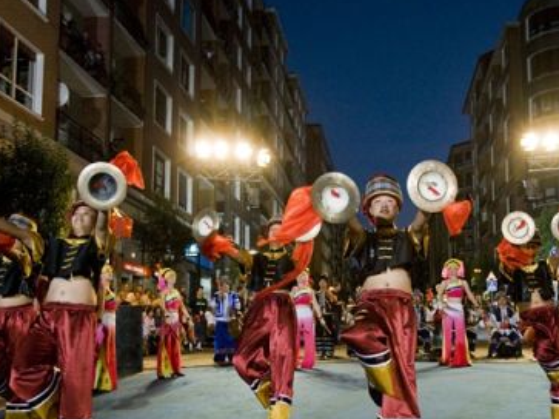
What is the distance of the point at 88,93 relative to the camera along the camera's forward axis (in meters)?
25.8

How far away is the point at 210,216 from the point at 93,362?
9.87 feet

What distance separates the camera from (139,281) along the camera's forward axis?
95.0 feet

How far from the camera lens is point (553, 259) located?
7.95 metres

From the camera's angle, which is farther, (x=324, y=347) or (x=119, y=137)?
(x=119, y=137)

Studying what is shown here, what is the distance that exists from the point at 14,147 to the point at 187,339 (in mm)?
7944

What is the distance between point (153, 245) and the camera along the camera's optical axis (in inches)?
1046

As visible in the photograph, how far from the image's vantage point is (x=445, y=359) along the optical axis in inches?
626

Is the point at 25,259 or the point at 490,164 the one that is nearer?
the point at 25,259

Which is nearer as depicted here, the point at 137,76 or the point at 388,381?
the point at 388,381

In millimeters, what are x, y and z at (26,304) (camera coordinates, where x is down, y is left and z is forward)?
(912, 2416, 7220)

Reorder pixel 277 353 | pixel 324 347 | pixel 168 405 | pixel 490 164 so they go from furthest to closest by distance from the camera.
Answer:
pixel 490 164 > pixel 324 347 > pixel 168 405 > pixel 277 353

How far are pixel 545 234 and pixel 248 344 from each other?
2831 centimetres

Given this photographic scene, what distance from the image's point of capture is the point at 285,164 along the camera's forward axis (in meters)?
68.4

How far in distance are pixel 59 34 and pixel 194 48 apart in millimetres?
15602

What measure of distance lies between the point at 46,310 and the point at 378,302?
8.95ft

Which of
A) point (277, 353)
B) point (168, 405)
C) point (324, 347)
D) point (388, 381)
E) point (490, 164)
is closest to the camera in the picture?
point (388, 381)

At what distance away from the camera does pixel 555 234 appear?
304 inches

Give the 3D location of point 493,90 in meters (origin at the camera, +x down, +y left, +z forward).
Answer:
(-11.44, -20.49, 68.79)

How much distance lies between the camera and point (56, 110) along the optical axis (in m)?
21.9

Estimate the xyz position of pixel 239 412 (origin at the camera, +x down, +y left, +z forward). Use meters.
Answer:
(2.49, 0.49, 9.00)

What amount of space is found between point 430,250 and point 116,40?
78.9 feet

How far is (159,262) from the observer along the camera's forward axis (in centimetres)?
2655
